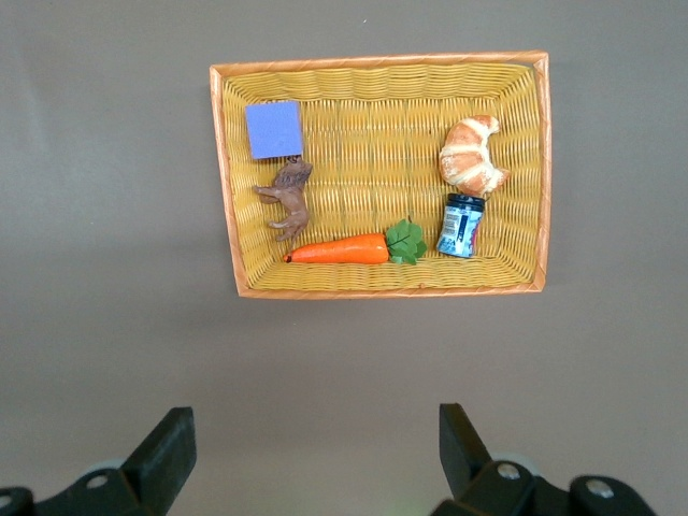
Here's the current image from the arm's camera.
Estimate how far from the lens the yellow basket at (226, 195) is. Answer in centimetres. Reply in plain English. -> In camera coordinates, the yellow basket at (226, 195) has a depth of 50.3 centimetres.
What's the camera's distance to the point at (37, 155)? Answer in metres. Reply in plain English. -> The point at (37, 155) lies at roughly 0.571 metres from the camera.
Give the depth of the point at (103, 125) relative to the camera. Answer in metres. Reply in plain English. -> The range from the camera to the point at (103, 125) is 0.560 metres.
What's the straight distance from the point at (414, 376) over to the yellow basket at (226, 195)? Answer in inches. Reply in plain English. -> The estimated distance from the yellow basket at (226, 195) to the point at (414, 376) is 14.5 inches.
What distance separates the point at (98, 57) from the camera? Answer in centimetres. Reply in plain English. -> The z-distance from the camera to the point at (98, 57) is 54.3 centimetres.
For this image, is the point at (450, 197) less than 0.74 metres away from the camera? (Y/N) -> Y
